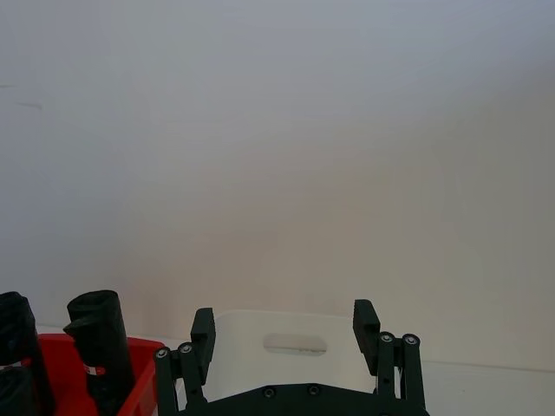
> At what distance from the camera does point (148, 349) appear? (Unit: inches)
16.6 in
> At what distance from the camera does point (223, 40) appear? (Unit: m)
0.397 m
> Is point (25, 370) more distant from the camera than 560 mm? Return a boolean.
false
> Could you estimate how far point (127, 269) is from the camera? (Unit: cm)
51.1 cm
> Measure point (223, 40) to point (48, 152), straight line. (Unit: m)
0.287 m
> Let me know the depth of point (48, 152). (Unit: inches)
18.3 in
